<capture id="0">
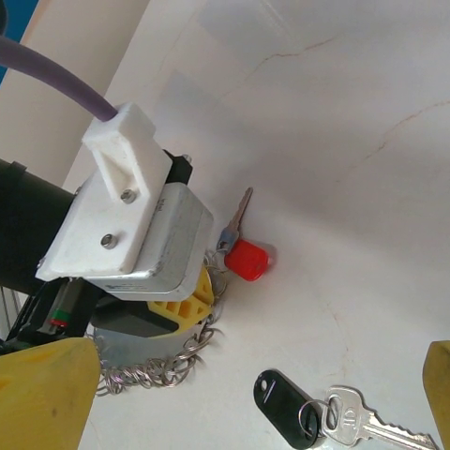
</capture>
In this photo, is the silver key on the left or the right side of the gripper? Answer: right
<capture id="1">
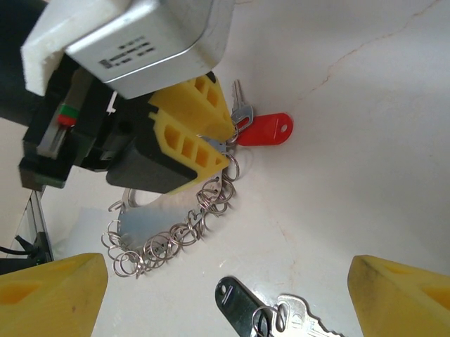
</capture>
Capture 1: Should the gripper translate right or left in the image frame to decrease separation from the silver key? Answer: right
